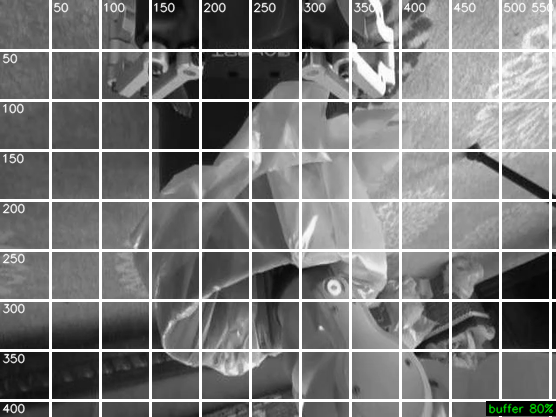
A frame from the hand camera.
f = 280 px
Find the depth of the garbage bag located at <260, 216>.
Depth: 0.206m.
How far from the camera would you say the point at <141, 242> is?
Depth: 0.229m.
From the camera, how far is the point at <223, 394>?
Around 0.754m.
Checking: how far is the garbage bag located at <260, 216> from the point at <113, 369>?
Approximately 0.685m.
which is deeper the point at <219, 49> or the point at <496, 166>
The point at <496, 166>, by depth.
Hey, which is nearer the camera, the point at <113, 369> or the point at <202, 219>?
I'd say the point at <202, 219>.
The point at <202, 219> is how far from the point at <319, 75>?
I'd say 0.121m.
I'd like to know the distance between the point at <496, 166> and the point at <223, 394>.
Just about 0.800m.
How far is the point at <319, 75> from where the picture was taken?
0.129m or so.
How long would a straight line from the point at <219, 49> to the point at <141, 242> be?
Somewhere around 0.154m.
